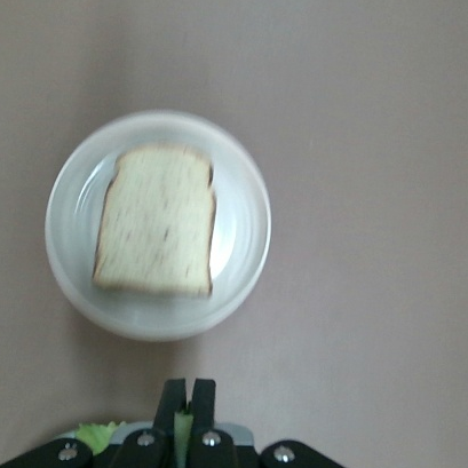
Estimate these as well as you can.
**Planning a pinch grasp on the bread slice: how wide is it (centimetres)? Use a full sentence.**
Edge to edge, the bread slice spans 10.1 cm.

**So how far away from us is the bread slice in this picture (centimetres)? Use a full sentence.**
The bread slice lies at roughly 40.6 cm from the camera.

